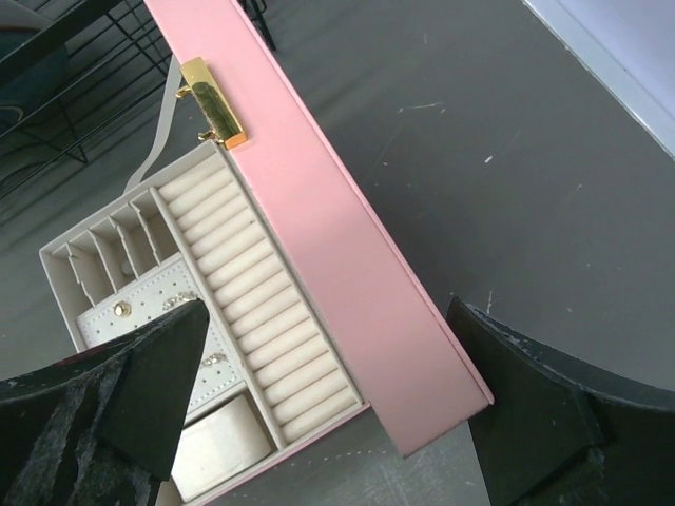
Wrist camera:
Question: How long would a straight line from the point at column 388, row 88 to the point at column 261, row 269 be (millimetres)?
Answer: Roughly 216 mm.

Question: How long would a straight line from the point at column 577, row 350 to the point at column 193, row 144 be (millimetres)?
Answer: Roughly 392 mm.

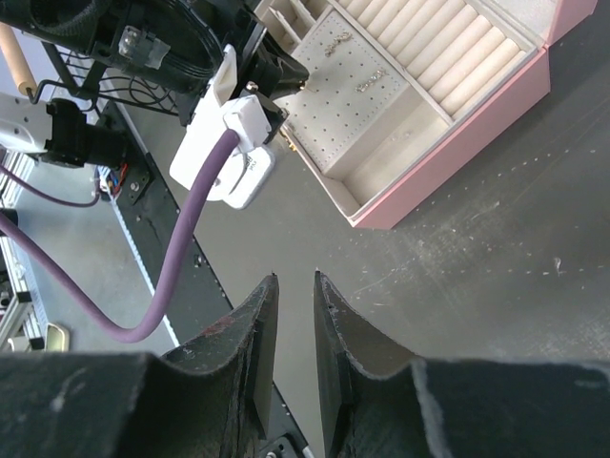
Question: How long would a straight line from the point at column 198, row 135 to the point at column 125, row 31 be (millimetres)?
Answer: Roughly 71 mm.

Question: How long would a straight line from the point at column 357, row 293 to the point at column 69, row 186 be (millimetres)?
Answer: Roughly 661 mm.

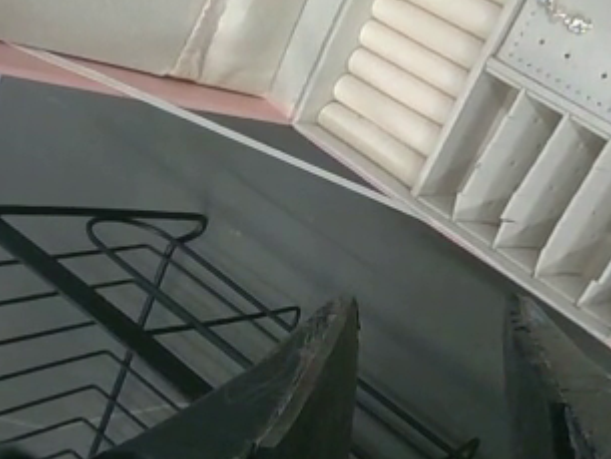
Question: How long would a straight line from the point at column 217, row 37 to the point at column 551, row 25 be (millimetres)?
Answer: Roughly 134 mm.

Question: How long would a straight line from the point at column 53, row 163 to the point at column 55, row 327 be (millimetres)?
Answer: Roughly 114 mm.

